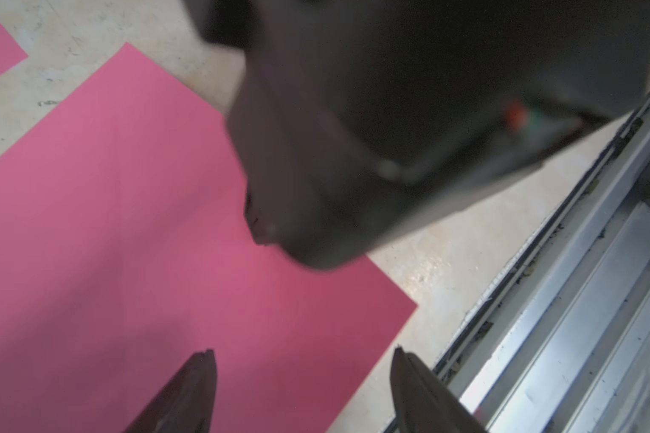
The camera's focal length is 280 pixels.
After going 2 inches forward, am I still short of the pink paper at <88, 268>?

No

Based on this wrist cam shot, is the pink paper at <88, 268> left of where the TCP is now?

Yes

